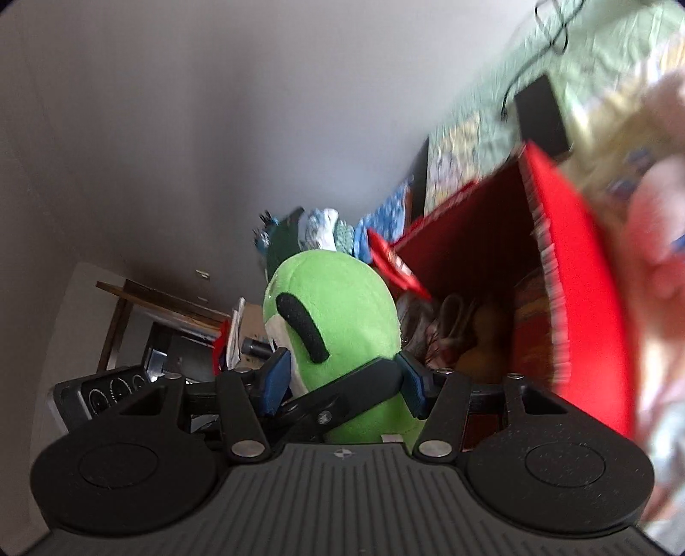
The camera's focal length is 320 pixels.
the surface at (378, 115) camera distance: 25 inches
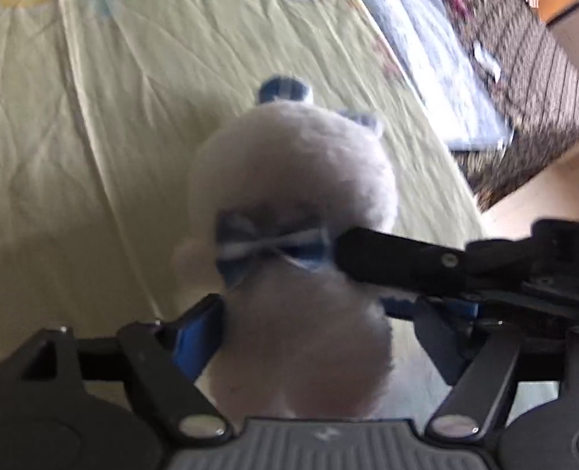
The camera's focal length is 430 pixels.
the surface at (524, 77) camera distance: 27 inches
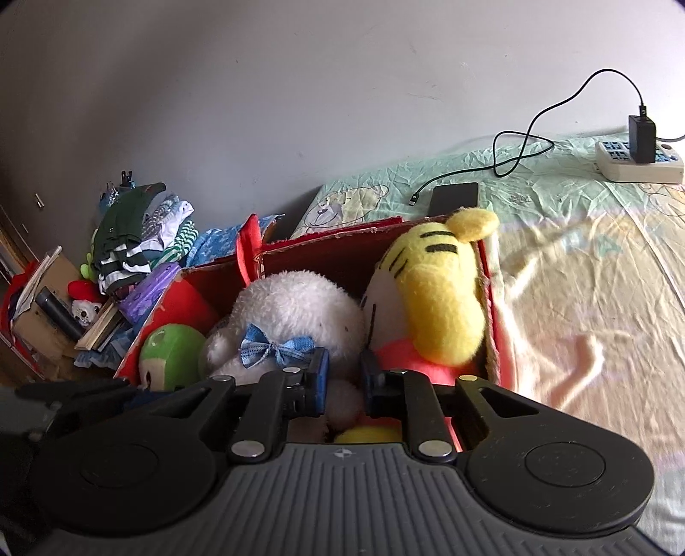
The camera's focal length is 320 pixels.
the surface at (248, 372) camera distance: 6 inches
